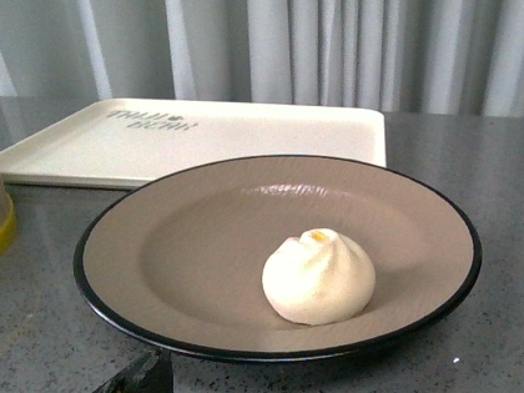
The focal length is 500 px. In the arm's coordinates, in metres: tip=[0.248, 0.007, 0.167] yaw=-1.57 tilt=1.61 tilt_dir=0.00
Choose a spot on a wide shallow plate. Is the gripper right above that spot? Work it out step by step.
Wide shallow plate: pixel (161, 253)
Going straight down, the gripper lands: below the picture
Error right in the picture ≈ -0.109 m
Error up in the picture ≈ 0.189 m
Picture right, in the arm's axes = (cos(yaw), sin(yaw)) = (cos(-1.57), sin(-1.57)) = (0.001, -1.000)
Picture up, in the arm's axes = (-sin(yaw), cos(yaw)) = (1.000, 0.001)
Move = error right × picture right + error up × picture up = -0.109 × (0.001, -1.000) + 0.189 × (1.000, 0.001) = (0.189, 0.109) m
Target = tip + move = (0.248, 0.007) + (0.189, 0.109) = (0.437, 0.116) m
Distance to move = √(0.189² + 0.109²) = 0.218 m
Lined up (within 0.02 m)? 0.218 ≥ 0.02, so no
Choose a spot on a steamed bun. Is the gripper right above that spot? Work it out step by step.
Steamed bun: pixel (318, 277)
Going straight down, the gripper lands: below the picture
Error right in the picture ≈ -0.012 m
Error up in the picture ≈ 0.126 m
Picture right, in the arm's axes = (cos(yaw), sin(yaw)) = (cos(-1.57), sin(-1.57)) = (0.001, -1.000)
Picture up, in the arm's axes = (-sin(yaw), cos(yaw)) = (1.000, 0.001)
Move = error right × picture right + error up × picture up = -0.012 × (0.001, -1.000) + 0.126 × (1.000, 0.001) = (0.126, 0.012) m
Target = tip + move = (0.248, 0.007) + (0.126, 0.012) = (0.374, 0.019) m
Distance to move = √(0.126² + 0.012²) = 0.127 m
Lined up (within 0.02 m)? 0.127 ≥ 0.02, so no
